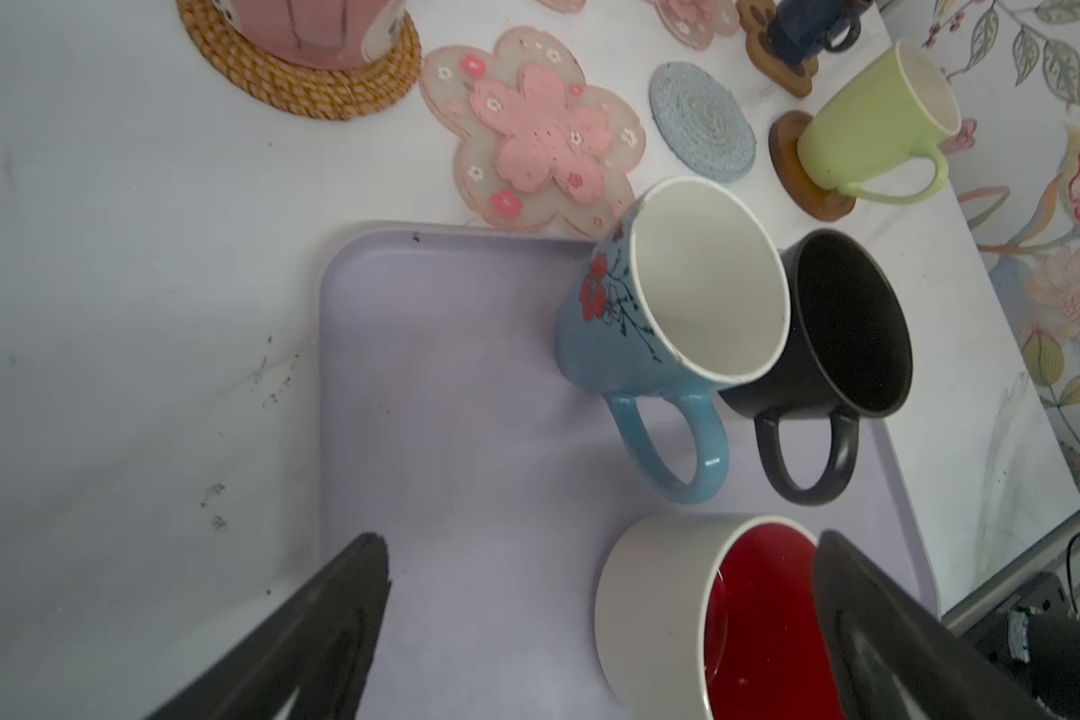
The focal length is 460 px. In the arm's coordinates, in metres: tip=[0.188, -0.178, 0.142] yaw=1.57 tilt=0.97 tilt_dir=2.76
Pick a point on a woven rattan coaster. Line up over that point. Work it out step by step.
Woven rattan coaster: at (324, 94)
Where the gripper would land: (451, 539)
Gap right in the image ≈ -0.087 m
Gap up in the image ≈ 0.191 m
Image right, in the arm's axes = (cos(yaw), sin(yaw)) = (cos(1.57), sin(1.57)) = (0.001, 1.000)
Image up, in the arm's axes = (-sin(yaw), cos(yaw)) = (-1.000, 0.001)
Move = gap right × image right + gap up × image up = -0.087 × (0.001, 1.000) + 0.191 × (-1.000, 0.001) = (-0.191, -0.087) m
New position = tip + move = (0.188, -0.178) + (-0.191, -0.087) = (-0.003, -0.265) m
Length of the move = √((-0.191)² + (-0.087)²) = 0.210 m
Lined up before the move (within 0.02 m)? 0.210 ≥ 0.02, so no
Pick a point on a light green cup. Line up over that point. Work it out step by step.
Light green cup: at (886, 120)
Where the gripper would land: (451, 539)
Gap right in the image ≈ 0.281 m
Gap up in the image ≈ 0.271 m
Image right, in the arm's axes = (cos(yaw), sin(yaw)) = (cos(1.57), sin(1.57)) = (0.001, 1.000)
Image up, in the arm's axes = (-sin(yaw), cos(yaw)) = (-1.000, 0.001)
Move = gap right × image right + gap up × image up = 0.281 × (0.001, 1.000) + 0.271 × (-1.000, 0.001) = (-0.271, 0.281) m
New position = tip + move = (0.188, -0.178) + (-0.271, 0.281) = (-0.083, 0.103) m
Length of the move = √((-0.271)² + 0.281²) = 0.390 m
Lined up before the move (within 0.02 m)? 0.390 ≥ 0.02, so no
